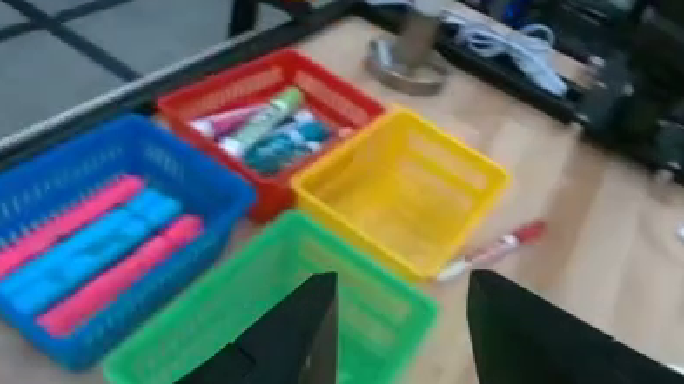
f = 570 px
distance camera to the green tray @ (225, 303) (millimeters) = 336
more distant: pixel (582, 221) or pixel (44, 33) = pixel (44, 33)
line length the green tray @ (225, 303) to pixel (542, 259) (millimeters) = 274
pixel (11, 52) vs pixel (460, 381) farther = pixel (11, 52)
camera-to-pixel (632, 174) distance (millimeters) = 605
3D distance between pixel (11, 52) and pixel (44, 33) (millimeters) = 163
3D dist pixel (582, 221) to pixel (632, 174) (millimeters) = 132
